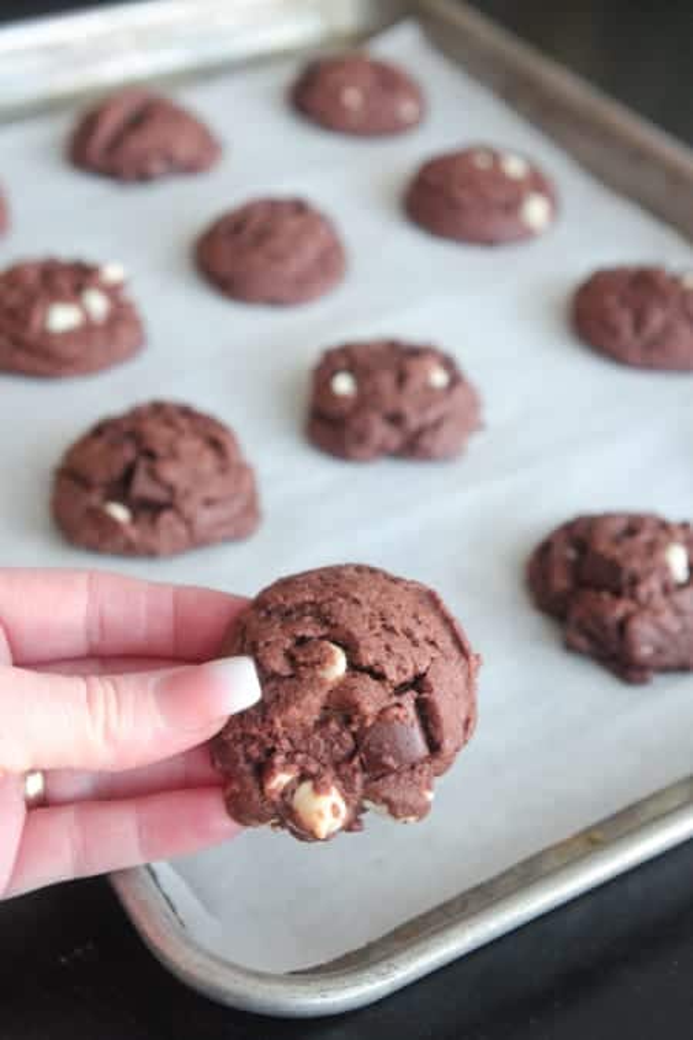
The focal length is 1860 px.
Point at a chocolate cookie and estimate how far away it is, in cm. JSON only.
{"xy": [345, 701], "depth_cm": 34.1}
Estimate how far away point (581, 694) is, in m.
0.432
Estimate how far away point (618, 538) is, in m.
0.453
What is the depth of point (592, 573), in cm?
45.0
